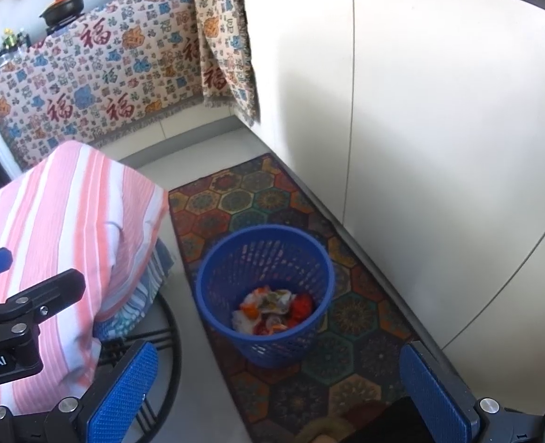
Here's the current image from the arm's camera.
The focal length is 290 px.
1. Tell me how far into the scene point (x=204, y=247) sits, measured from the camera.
90.5 cm.
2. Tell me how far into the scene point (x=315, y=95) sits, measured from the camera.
63.4 cm.
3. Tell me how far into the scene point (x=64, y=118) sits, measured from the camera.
92.9 cm.
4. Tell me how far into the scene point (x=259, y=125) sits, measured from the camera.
108.4 cm.
